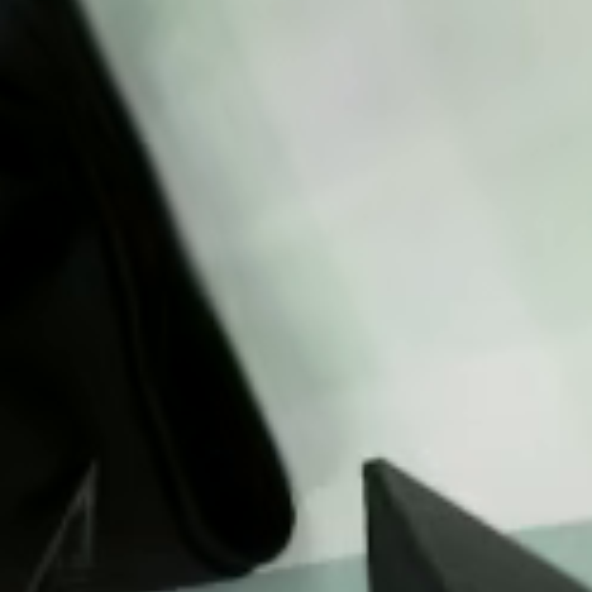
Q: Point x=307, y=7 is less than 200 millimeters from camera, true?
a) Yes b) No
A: b)
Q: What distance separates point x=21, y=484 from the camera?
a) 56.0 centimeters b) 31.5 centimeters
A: b)
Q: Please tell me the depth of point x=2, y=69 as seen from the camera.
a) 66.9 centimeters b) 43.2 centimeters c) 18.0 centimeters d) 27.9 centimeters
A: d)
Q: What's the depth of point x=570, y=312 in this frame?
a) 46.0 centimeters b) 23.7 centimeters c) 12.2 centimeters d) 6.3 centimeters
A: b)
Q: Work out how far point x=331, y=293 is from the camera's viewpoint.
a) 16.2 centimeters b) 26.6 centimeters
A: b)
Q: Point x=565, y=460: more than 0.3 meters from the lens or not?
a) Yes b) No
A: b)
